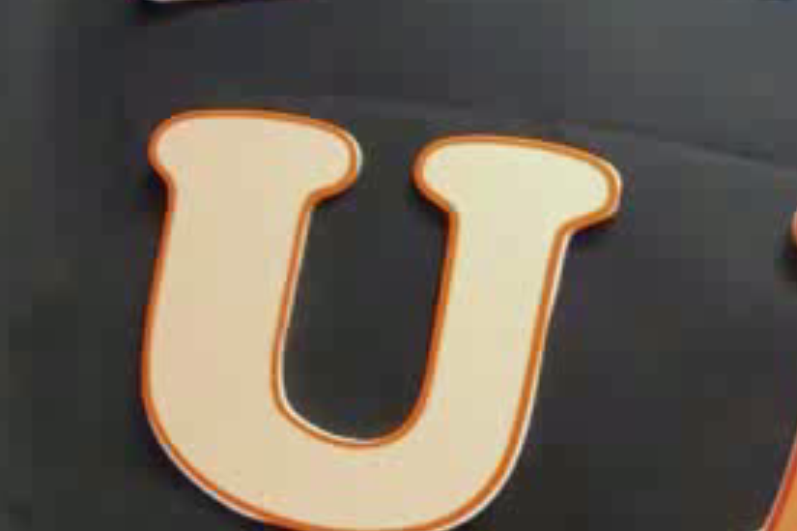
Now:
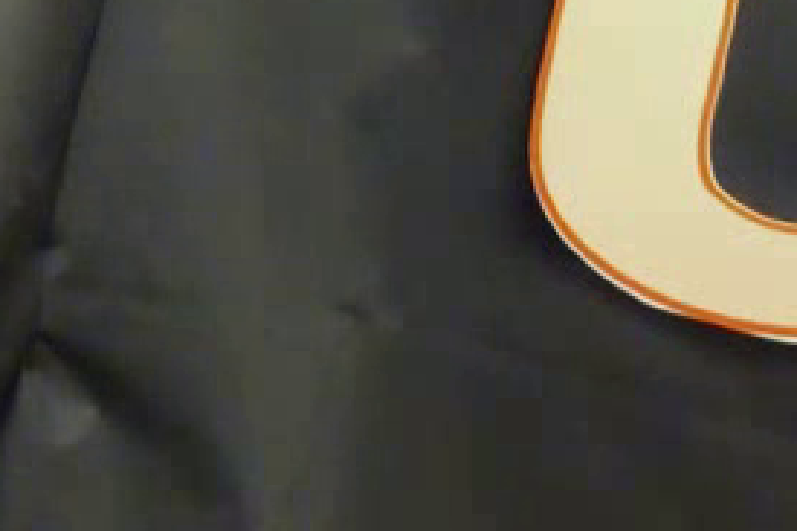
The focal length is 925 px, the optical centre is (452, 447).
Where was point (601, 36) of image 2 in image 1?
[194, 271]
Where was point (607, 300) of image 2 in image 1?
[207, 506]
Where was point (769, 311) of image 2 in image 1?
[334, 517]
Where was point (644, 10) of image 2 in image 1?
[229, 246]
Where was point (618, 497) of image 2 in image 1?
out of view
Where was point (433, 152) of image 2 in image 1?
[62, 376]
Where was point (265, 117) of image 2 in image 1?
out of view
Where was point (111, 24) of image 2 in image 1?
out of view
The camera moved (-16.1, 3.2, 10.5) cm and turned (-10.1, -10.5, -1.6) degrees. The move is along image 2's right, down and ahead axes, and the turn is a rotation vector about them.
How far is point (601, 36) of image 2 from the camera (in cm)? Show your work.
Same point in image 1: (194, 271)
Lens distortion: too large to triangulate
Depth by eye ≈ 53.6 cm
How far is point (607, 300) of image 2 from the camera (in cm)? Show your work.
Same point in image 1: (207, 506)
Lens distortion: too large to triangulate
Depth by eye ≈ 58.3 cm
